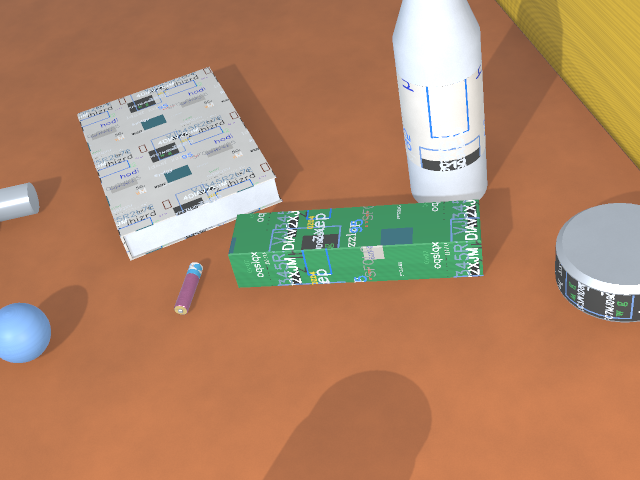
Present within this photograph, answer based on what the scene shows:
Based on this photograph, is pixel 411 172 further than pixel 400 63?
Yes

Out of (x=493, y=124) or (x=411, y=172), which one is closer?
(x=411, y=172)

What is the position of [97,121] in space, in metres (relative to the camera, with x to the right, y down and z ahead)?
(-0.201, -0.107, 0.813)

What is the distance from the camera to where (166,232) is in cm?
71.0

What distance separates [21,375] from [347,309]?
9.32 inches

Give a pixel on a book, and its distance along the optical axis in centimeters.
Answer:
(176,162), 75.0 centimeters

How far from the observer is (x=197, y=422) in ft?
1.926

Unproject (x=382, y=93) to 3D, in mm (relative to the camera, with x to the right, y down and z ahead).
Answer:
(57, -133, 818)

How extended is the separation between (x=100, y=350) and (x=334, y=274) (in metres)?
0.176

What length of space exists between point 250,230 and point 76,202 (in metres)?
0.199

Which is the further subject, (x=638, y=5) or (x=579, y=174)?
(x=579, y=174)

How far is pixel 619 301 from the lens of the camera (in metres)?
0.571

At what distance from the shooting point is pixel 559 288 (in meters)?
0.611

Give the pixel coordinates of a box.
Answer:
[358, 244]

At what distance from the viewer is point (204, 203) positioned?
0.705 metres

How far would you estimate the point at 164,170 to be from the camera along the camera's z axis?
0.744 metres

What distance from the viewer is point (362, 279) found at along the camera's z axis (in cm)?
65.0

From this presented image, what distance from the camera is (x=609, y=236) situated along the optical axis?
0.598 m

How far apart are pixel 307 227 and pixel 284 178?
0.112 metres
